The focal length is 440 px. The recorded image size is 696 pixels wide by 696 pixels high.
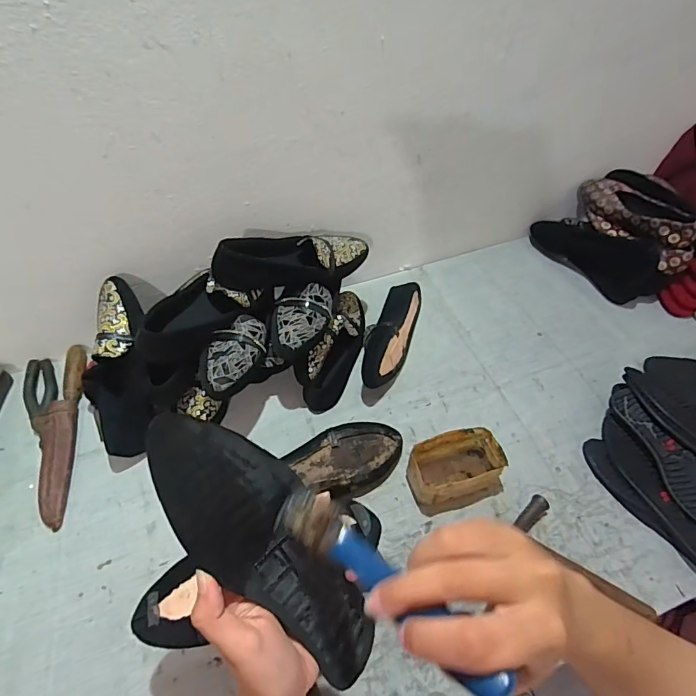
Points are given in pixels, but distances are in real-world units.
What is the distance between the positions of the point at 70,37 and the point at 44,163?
0.143m

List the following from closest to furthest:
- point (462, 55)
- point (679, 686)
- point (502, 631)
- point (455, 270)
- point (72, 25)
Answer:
point (502, 631) < point (679, 686) < point (72, 25) < point (462, 55) < point (455, 270)

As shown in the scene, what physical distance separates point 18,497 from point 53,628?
20.1 cm

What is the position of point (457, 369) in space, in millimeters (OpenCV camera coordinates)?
(191, 39, 771)

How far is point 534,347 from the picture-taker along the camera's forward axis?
0.797 metres

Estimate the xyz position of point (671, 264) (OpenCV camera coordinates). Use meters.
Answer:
(0.590, -0.150, 0.810)

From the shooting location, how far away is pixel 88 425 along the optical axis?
2.245ft

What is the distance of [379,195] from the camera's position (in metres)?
0.765

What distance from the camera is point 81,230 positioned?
2.041 ft

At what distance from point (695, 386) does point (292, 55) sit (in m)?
0.743

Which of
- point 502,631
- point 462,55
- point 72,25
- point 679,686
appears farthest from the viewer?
point 462,55

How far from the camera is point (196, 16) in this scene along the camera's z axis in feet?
1.641

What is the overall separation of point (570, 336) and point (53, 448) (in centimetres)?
86.7

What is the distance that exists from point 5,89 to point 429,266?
2.301 ft

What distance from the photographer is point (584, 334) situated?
80.9cm

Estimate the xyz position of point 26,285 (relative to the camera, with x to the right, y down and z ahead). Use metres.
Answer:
(-0.468, -0.090, 0.655)

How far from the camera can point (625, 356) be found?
0.769m

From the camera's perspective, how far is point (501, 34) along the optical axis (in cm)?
63.7

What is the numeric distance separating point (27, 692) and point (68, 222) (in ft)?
1.847

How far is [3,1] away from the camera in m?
0.438

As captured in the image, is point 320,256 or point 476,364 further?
point 476,364

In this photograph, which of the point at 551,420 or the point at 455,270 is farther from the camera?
the point at 455,270

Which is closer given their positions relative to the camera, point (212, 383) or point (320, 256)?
point (212, 383)
